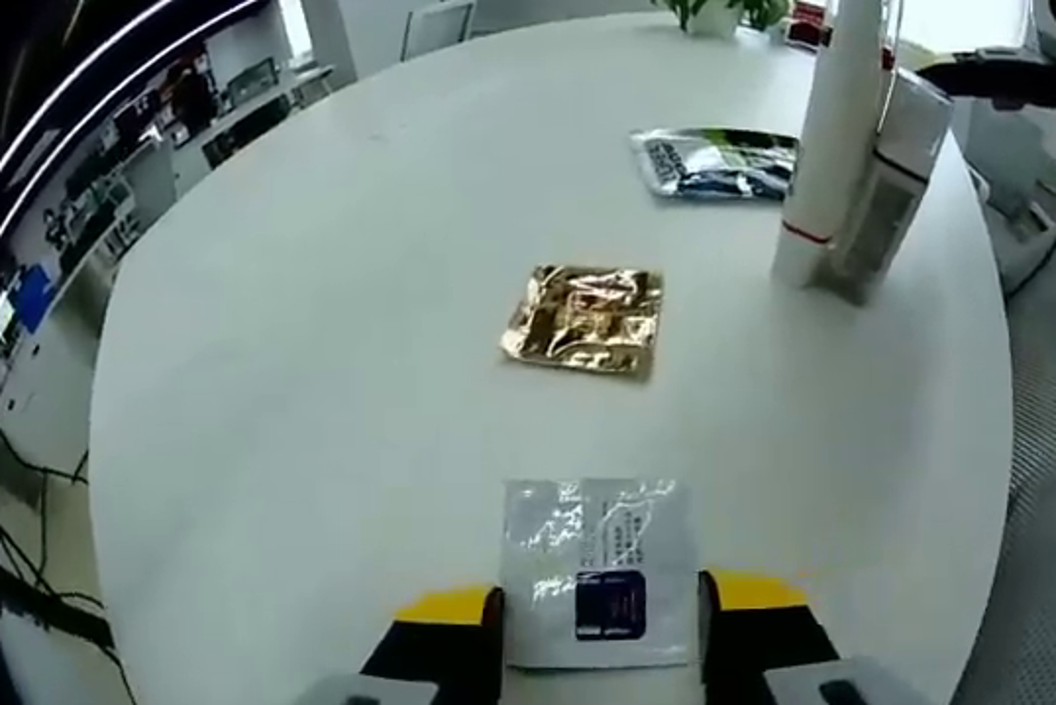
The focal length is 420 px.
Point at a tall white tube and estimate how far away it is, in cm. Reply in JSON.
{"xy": [841, 122], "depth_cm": 11.3}
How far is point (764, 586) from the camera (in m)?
0.09
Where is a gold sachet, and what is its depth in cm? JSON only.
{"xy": [583, 319], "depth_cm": 18.3}
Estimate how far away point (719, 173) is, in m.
0.25
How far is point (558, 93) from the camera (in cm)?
38.2
